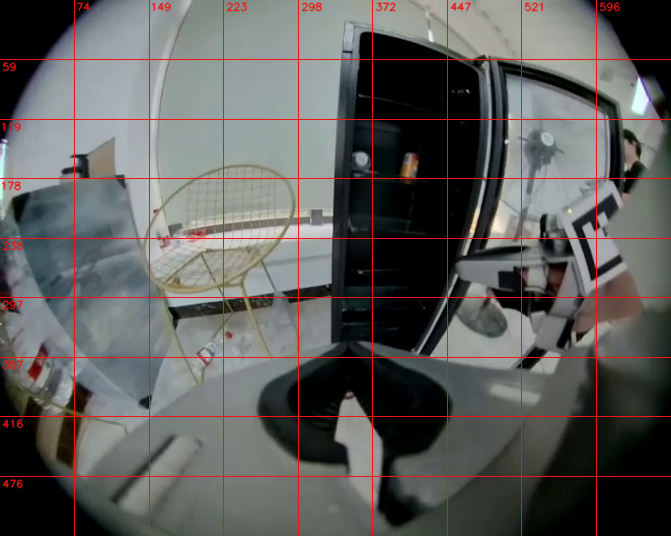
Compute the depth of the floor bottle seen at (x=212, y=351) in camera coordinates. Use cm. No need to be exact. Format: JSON {"answer_cm": 52}
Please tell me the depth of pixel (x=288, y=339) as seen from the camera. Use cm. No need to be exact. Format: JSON {"answer_cm": 69}
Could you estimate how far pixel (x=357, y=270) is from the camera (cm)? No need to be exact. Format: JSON {"answer_cm": 74}
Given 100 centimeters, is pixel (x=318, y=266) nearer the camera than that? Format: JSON {"answer": true}
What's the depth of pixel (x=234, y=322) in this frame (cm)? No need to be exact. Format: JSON {"answer_cm": 74}
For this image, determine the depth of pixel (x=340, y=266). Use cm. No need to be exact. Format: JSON {"answer_cm": 40}
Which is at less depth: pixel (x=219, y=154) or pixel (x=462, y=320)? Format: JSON {"answer": "pixel (x=219, y=154)"}
